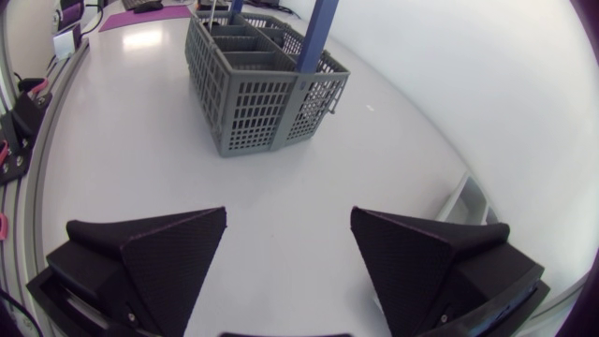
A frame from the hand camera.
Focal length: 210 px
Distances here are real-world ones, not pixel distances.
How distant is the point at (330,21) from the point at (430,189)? 0.343 m
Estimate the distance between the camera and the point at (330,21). 0.158 m
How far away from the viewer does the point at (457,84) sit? 0.462 m
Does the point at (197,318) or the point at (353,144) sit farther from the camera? The point at (353,144)
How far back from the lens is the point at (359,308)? 0.174 m
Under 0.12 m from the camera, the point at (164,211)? No
